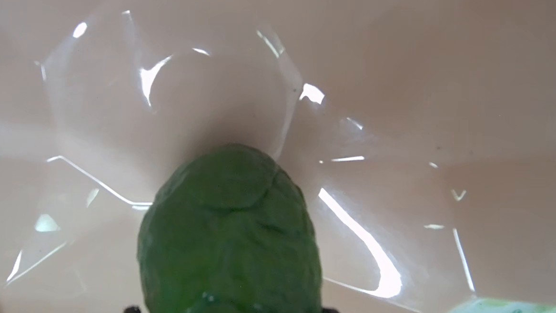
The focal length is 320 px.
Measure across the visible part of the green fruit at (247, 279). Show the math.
True size ≈ 4.8 cm
Edges: (144, 295), (320, 268)
Size in the image = √((320 - 144)² + (295 - 268)²) = 178 px
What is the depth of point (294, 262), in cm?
8.5
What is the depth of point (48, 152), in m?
0.102
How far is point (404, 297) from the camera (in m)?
0.147
